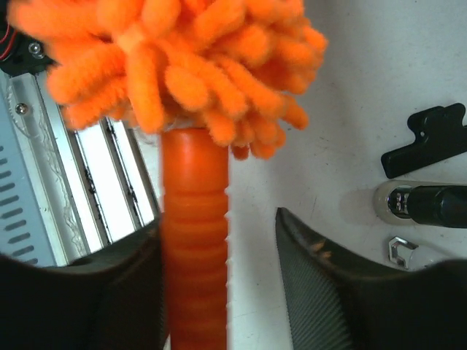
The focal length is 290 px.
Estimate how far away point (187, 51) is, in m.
0.092
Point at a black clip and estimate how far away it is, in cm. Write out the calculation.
Location: (438, 129)
Edge pixels: (415, 114), (433, 163)
Size in the image = √((433 − 415)² + (163 − 114)²) = 52 px
Real size ≈ 4.3 cm
Distance = focal length × real size ÷ size in the image = 290 × 4.3 ÷ 52 = 24.0 cm
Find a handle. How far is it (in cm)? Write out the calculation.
Location: (195, 163)
Edge pixels: (162, 239), (225, 239)
Size in the image = 225 − 162 = 63 px
Real size ≈ 2.3 cm
Distance = focal length × real size ÷ size in the image = 290 × 2.3 ÷ 63 = 10.6 cm
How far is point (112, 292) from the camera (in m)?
0.062
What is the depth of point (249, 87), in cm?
9.7
